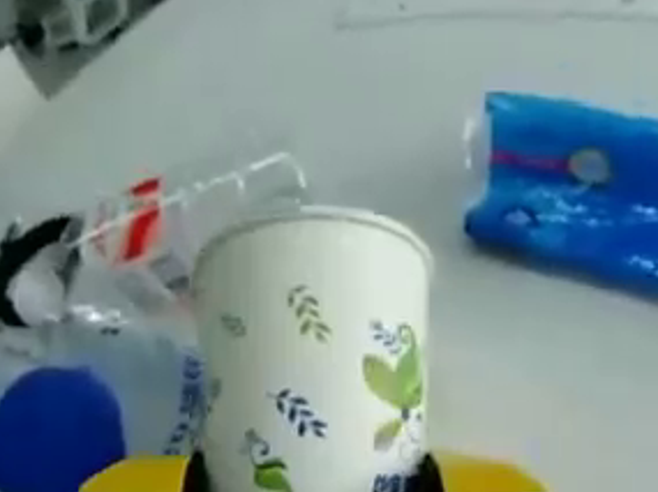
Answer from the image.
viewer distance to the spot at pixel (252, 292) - 4.3 inches
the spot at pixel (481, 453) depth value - 5.7 inches
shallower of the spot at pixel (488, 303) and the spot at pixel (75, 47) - the spot at pixel (488, 303)
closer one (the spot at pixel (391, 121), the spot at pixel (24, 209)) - the spot at pixel (391, 121)
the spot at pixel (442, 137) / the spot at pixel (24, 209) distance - 14.3 inches
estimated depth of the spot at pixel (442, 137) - 10.1 inches
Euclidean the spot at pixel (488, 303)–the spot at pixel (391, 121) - 5.5 inches
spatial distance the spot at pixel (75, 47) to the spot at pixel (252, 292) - 114.1 inches
